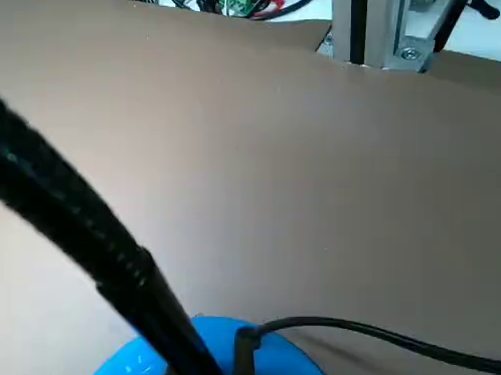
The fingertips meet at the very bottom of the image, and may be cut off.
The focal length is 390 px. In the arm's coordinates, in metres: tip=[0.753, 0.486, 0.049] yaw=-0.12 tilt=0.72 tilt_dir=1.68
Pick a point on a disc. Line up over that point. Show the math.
Disc: at (291, 365)
Where the gripper would land: (218, 358)
Offset right in the picture ≈ 0.027 m
Offset up in the picture ≈ 0.001 m
Picture right, in the arm's axes = (cos(yaw), sin(yaw)) = (cos(-0.12), sin(-0.12)) = (0.993, -0.120)
Picture up, in the arm's axes = (-sin(yaw), cos(yaw)) = (0.120, 0.993)
Move = offset right × picture right + offset up × picture up = 0.027 × (0.993, -0.120) + 0.001 × (0.120, 0.993) = (0.027, -0.002) m
Target = tip + move = (0.753, 0.486) + (0.027, -0.002) = (0.780, 0.484) m
Distance to move = √(0.027² + (-0.002)²) = 0.027 m
Lined up to begin with (within 0.02 m)? 0.027 ≥ 0.02, so no
